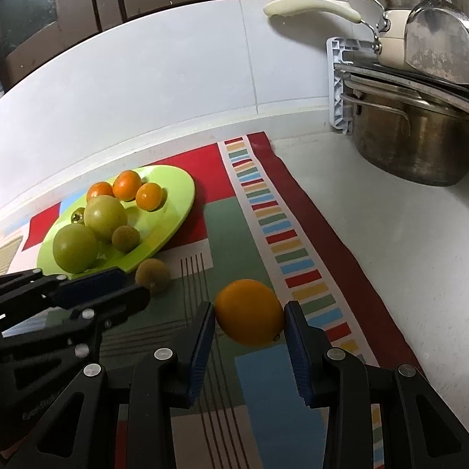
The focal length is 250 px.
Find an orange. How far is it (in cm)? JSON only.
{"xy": [248, 311], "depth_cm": 10.9}
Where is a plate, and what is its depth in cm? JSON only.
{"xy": [158, 225], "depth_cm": 23.4}
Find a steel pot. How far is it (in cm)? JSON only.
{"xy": [409, 134], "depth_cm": 21.4}
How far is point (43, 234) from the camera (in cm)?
28.8
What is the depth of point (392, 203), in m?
0.229
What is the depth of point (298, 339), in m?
0.087
